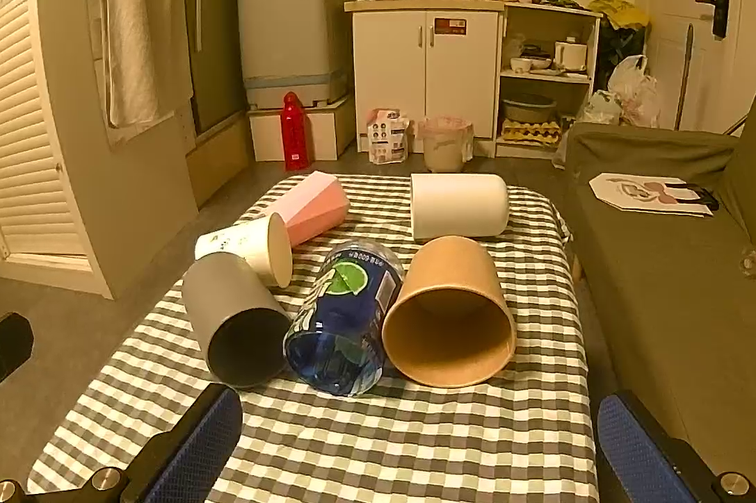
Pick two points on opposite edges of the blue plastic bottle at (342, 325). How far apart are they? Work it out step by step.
Physical size ≈ 12.1 cm
Opposite edges: (322, 392), (370, 240)
Size in the image = √((370 − 322)² + (392 − 240)²) = 159 px
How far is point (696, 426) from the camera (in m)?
0.486
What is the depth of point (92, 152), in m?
1.000
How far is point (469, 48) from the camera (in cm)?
183.6
